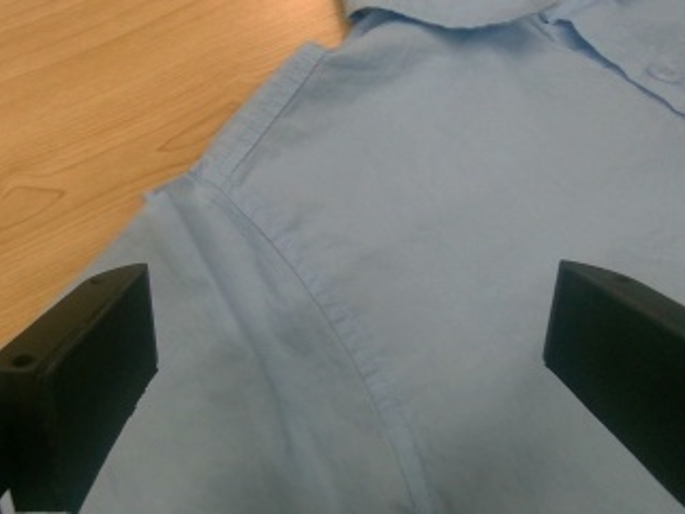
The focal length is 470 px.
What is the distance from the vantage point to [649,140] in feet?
0.618

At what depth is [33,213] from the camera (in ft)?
0.512

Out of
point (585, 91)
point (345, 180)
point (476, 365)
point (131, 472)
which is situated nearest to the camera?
point (131, 472)

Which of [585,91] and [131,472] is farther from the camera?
[585,91]

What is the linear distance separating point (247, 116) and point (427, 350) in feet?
0.361

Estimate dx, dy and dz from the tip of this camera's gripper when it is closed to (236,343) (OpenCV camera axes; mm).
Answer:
(-33, 20, 30)

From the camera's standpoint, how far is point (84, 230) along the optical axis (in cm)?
15.5

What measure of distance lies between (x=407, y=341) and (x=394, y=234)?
0.038 meters

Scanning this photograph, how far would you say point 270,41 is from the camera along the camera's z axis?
196mm

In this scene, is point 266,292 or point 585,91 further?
point 585,91

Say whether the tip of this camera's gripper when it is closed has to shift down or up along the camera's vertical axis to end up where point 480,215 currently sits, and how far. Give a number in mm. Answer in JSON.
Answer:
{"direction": "up", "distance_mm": 22}

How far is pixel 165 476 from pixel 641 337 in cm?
12.0

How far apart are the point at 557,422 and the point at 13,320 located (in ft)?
0.564

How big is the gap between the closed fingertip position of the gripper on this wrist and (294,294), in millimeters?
41

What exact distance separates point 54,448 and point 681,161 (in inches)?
8.54

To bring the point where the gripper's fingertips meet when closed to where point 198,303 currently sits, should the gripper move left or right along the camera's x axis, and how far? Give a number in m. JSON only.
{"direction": "left", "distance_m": 0.046}

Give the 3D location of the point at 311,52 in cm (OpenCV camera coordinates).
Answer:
(-1.3, -8.6, 19.5)

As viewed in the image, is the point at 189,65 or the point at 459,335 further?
the point at 189,65

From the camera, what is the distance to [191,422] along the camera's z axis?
134 millimetres

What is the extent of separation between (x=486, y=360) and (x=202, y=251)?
9.9 centimetres

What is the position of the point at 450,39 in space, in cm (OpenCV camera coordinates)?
(4.6, -9.3, 20.3)

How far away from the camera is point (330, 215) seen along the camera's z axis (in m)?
0.165

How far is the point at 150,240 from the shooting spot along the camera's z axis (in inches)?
6.12

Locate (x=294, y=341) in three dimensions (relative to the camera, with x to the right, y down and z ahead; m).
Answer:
(-0.015, 0.027, 0.146)

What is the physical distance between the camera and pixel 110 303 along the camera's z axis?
74 mm

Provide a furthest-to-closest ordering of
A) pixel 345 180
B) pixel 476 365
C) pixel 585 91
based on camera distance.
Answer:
pixel 585 91
pixel 345 180
pixel 476 365

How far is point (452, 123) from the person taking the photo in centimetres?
18.5
